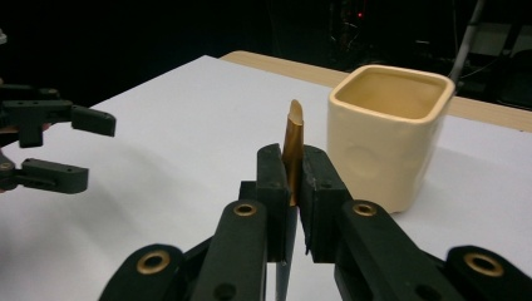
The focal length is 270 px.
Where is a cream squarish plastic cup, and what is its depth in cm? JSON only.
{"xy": [388, 102], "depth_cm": 26.6}
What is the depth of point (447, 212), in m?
0.253
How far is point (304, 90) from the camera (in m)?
0.466
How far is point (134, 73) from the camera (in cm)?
116.3
